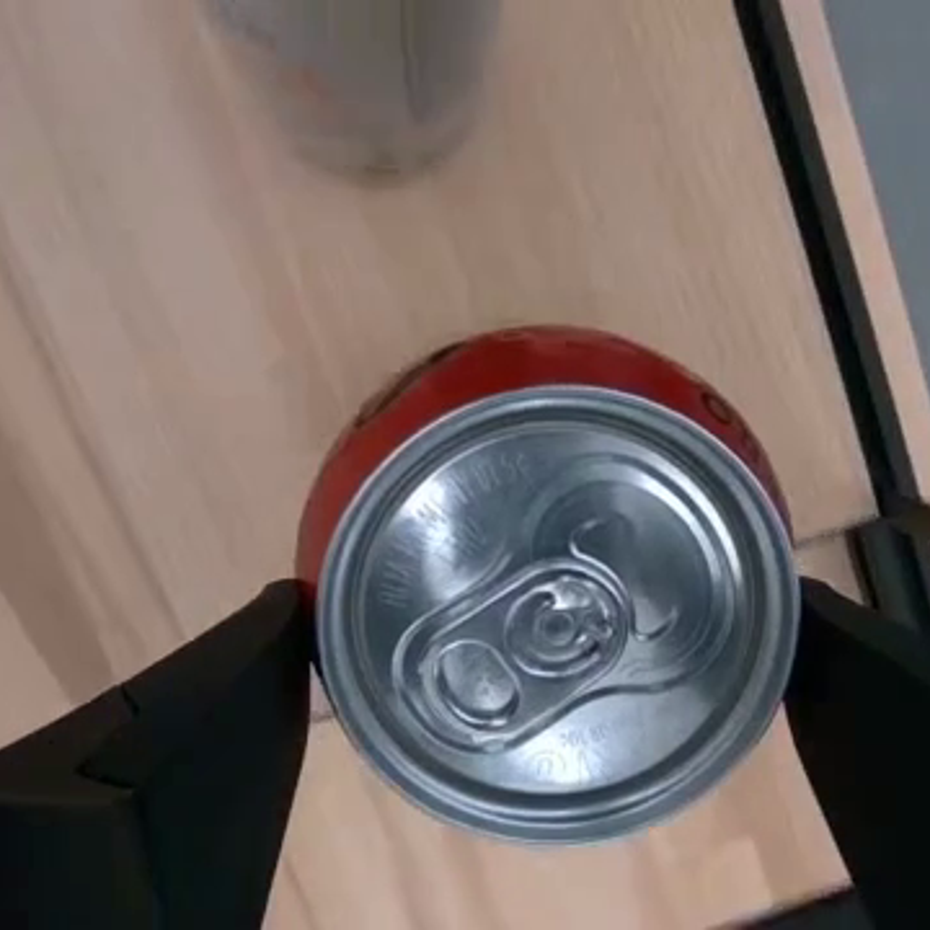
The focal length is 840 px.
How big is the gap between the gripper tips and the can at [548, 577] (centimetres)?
1.5 cm
